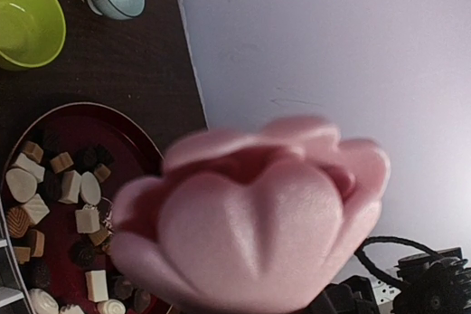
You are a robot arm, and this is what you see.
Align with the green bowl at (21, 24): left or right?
Left

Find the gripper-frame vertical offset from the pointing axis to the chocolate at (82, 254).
15.2 cm down

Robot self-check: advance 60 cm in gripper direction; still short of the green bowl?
No

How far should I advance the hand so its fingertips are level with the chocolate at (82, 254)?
12.9 cm

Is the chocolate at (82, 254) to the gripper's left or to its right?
Left

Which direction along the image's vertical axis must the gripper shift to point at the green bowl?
Up

